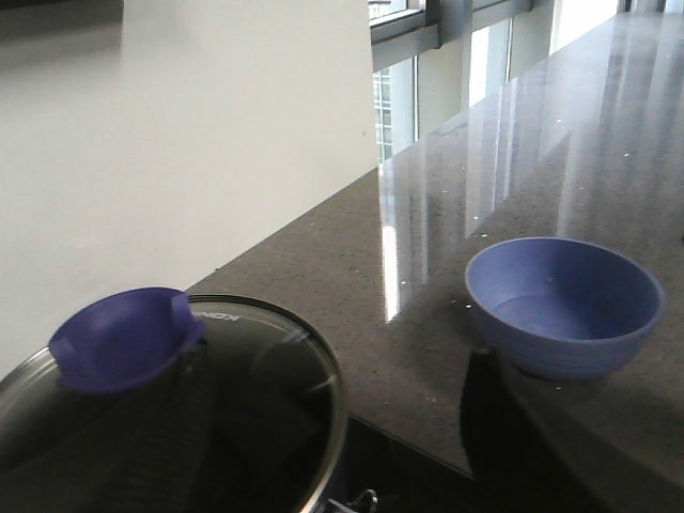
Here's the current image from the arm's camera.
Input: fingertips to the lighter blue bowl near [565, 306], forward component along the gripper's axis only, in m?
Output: Approximately 0.338m.
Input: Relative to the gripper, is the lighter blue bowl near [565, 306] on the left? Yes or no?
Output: no
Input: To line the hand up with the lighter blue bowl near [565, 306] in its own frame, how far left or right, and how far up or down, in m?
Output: Move 0.212m right and 0.162m down.
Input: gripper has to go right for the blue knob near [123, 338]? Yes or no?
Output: no
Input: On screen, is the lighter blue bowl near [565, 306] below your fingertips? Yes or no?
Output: No.
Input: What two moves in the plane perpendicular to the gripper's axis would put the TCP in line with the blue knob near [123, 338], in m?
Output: Move the gripper 0.095m left and 0.053m down.
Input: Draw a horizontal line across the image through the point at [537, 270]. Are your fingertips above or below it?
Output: The fingertips appear below the point at [537, 270] in the image.
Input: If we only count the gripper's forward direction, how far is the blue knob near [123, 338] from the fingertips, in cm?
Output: 10.8cm ahead.
